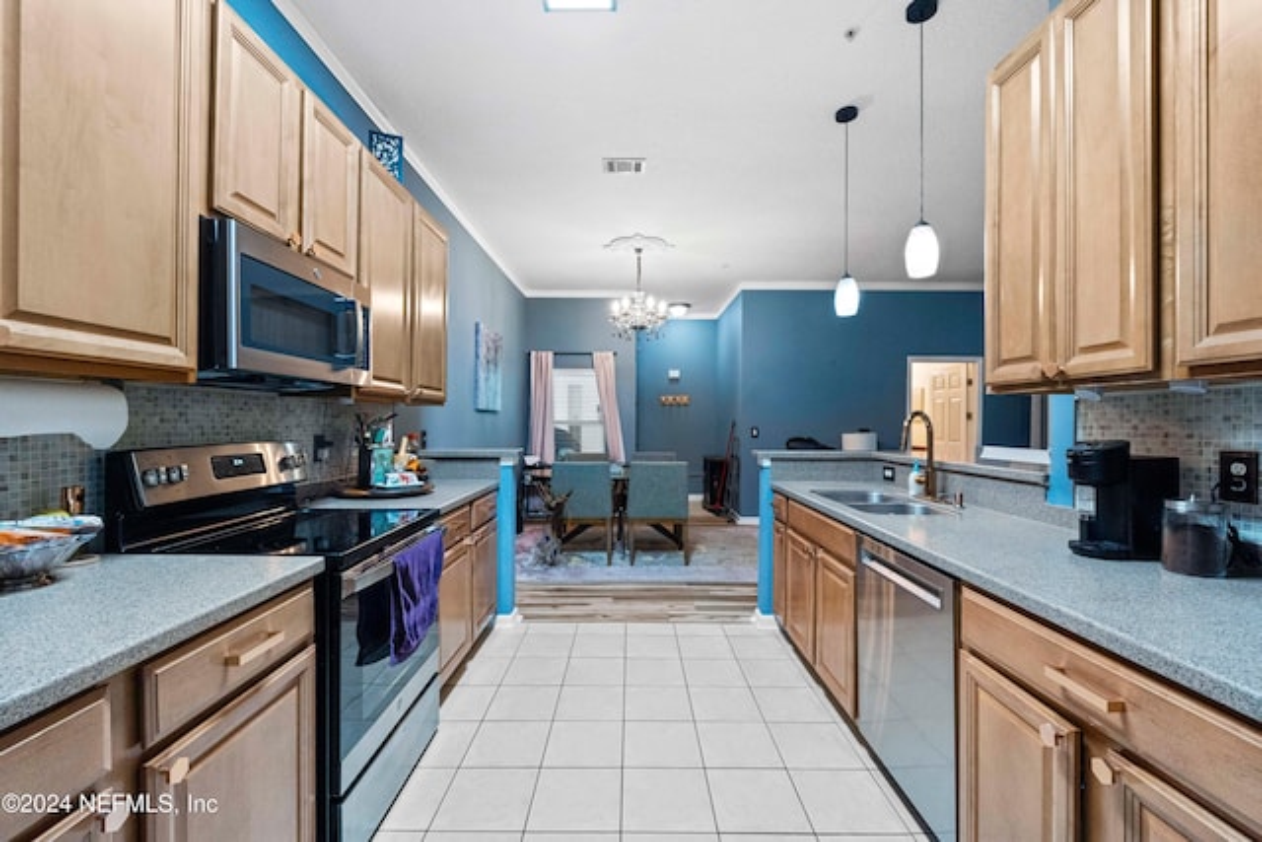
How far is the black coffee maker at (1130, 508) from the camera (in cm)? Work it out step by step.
Edges: (1123, 440), (1123, 560)
Real size ~ 30.4 cm
Size in pixels = 560 - 440 = 120 px
Focal length ~ 540 px
Distance = focal length * real size / size in pixels = 540 * 30.4 / 120 = 136.8 cm
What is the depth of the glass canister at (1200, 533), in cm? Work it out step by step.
Edges: (1195, 498), (1195, 577)
Real size ~ 17.5 cm
Size in pixels = 577 - 498 = 79 px
Distance = focal length * real size / size in pixels = 540 * 17.5 / 79 = 119.6 cm
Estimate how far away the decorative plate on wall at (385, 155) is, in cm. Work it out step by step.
Edges: (370, 130), (401, 182)
Real size ~ 30.3 cm
Size in pixels = sqrt((401 - 370)**2 + (182 - 130)**2) = 61 px
Distance = focal length * real size / size in pixels = 540 * 30.3 / 61 = 268.2 cm
